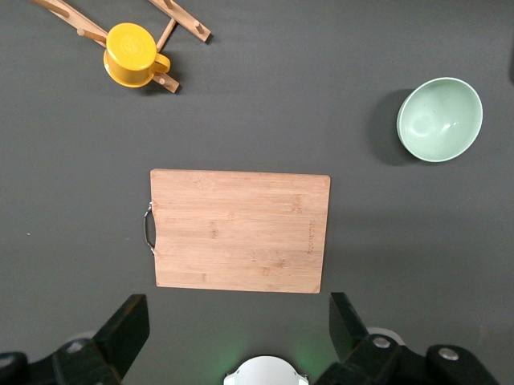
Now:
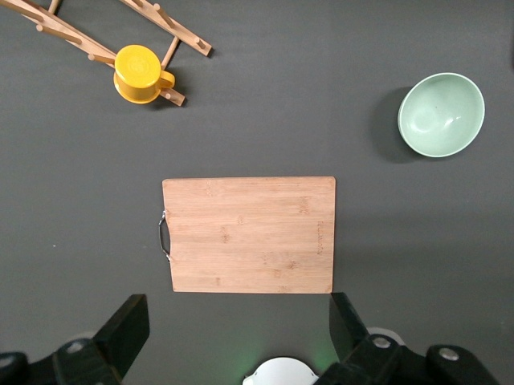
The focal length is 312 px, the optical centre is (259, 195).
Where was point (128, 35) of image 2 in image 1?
[120, 12]
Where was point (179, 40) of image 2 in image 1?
[176, 22]
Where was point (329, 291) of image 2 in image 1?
[318, 291]
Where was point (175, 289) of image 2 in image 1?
[158, 284]
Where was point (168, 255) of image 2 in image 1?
[152, 248]
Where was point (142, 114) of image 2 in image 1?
[132, 98]
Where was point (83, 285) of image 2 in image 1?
[59, 277]
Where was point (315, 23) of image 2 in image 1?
[319, 16]
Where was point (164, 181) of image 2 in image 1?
[152, 171]
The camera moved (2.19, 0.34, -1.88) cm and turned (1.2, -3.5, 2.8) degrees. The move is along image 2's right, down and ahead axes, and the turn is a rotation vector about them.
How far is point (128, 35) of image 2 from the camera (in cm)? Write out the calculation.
Match in image 1: (120, 12)
Lens distortion: small
Without the rotation = (120, 12) rotated by (-1.2, 3.5, -2.8) degrees = (136, 31)
Shift in x = 136 - 128 = 8 px, too small to triangulate
Depth ≈ 56.4 cm
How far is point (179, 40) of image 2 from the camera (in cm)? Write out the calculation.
Match in image 1: (176, 22)
Lens distortion: small
Without the rotation = (176, 22) rotated by (-1.2, 3.5, -2.8) degrees = (189, 37)
Shift in x = 189 - 179 = 10 px
Pixels from centre = 189 - 259 = -70 px
Depth = (focal length · move right - pixels from centre · move ahead) / shift = (312 · 2.19 - (-70) · (-1.88)) / 10 = (683.28 - 131.6) / 10 = 551.68 / 10 = 55.2 cm
